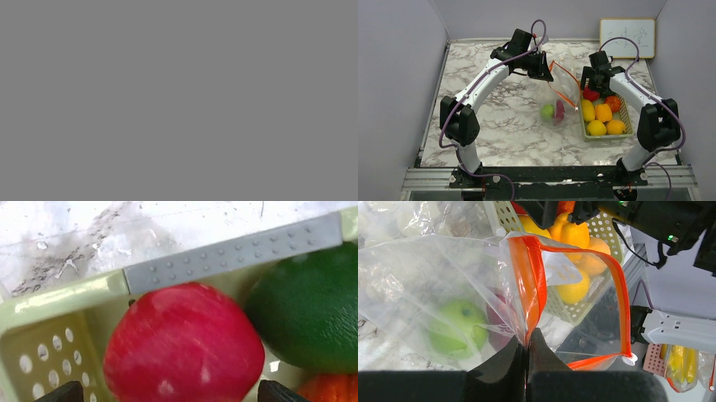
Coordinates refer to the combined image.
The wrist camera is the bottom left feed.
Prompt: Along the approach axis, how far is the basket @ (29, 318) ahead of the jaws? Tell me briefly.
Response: Roughly 0.5 centimetres ahead of the tips.

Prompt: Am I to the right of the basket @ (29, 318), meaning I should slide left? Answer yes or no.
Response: Yes

